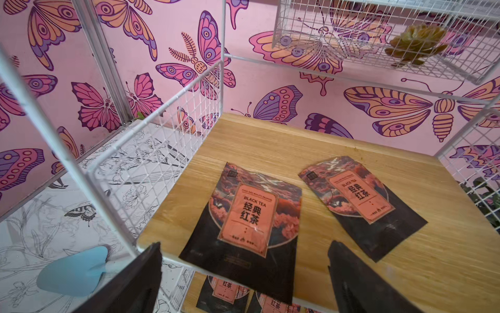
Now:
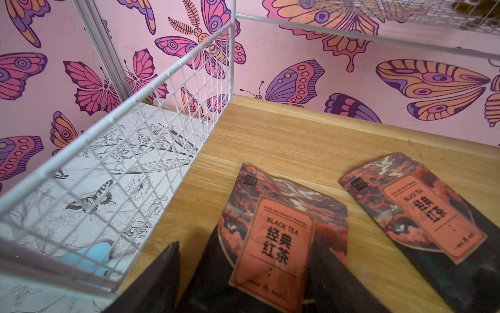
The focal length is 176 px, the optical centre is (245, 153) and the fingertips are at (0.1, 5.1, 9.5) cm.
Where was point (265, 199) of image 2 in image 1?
[243, 185]
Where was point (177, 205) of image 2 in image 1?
[178, 189]
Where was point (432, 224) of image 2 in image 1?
[358, 201]
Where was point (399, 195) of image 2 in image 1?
[339, 183]
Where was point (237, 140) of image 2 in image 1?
[224, 146]
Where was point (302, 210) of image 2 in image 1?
[269, 191]
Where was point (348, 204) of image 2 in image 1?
[303, 189]
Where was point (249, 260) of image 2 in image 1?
[231, 223]
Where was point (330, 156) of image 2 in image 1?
[294, 158]
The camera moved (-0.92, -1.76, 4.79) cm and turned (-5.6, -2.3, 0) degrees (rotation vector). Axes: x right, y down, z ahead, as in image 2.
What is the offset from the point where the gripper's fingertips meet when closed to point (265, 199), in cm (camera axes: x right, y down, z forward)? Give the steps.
Same point in image 1: (243, 185)
Lens distortion: small
With the camera's turn undone = (243, 185) rotated by (5.6, 2.3, 0) degrees = (250, 167)
Disparity in y = 167 − 199 = -32 px
Pixels from centre = 167 − 153 = 14 px
Depth = (focal length × move down − pixels from centre × move ahead) ÷ disparity = (176 × (-1.76) − 14 × 4.79) ÷ (-32) = (-309.76 − 67.06) ÷ (-32) = -376.82 ÷ (-32) = 11.8 cm
Right of the camera ≈ 1.4 cm
Down from the camera ≈ 2.9 cm
Offset = (right, down, depth) − fingertips = (1.4, 2.9, 11.8) − (0.1, 5.1, 9.5) = (1.3, -2.2, 2.3) cm
Would the fingertips close on that exact spot? no
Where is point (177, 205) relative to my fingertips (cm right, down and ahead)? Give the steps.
Same point in image 1: (178, 189)
Lens distortion: small
With the camera's turn undone = (178, 189) rotated by (5.6, 2.3, 0) degrees = (187, 171)
Disparity in y = 171 − 205 = -34 px
Pixels from centre = 171 − 153 = 18 px
Depth = (focal length × move down − pixels from centre × move ahead) ÷ disparity = (176 × (-1.76) − 18 × 4.79) ÷ (-34) = (-309.76 − 86.22) ÷ (-34) = -395.98 ÷ (-34) = 11.6 cm
Right of the camera ≈ -4.5 cm
Down from the camera ≈ 3.2 cm
Offset = (right, down, depth) − fingertips = (-4.5, 3.2, 11.6) − (0.1, 5.1, 9.5) = (-4.6, -1.9, 2.1) cm
Would the fingertips close on that exact spot? no
